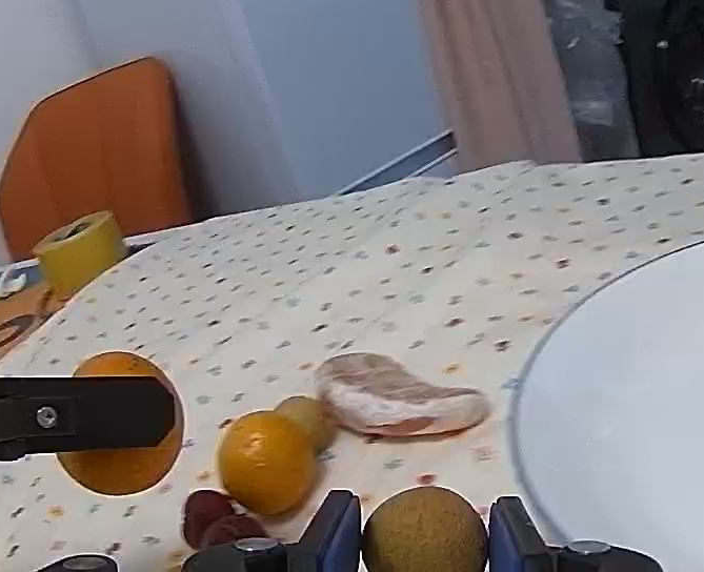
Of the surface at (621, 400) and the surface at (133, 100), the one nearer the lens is the surface at (621, 400).
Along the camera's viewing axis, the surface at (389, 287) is 456mm out.
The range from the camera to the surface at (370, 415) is 314mm.
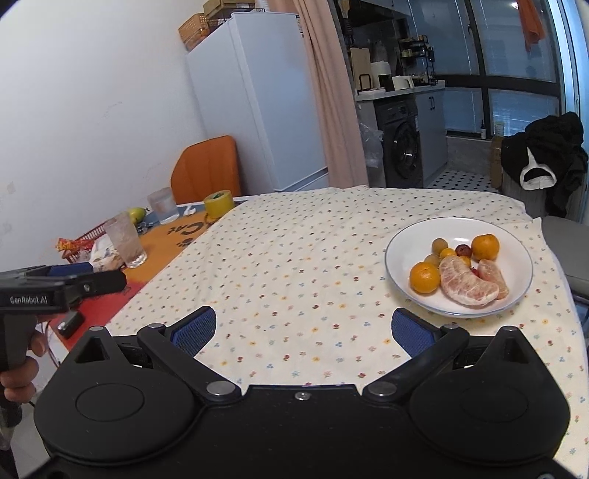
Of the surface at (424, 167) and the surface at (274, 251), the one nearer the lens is the surface at (274, 251).
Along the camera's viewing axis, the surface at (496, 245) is 309mm out.
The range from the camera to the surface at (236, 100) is 1096mm.
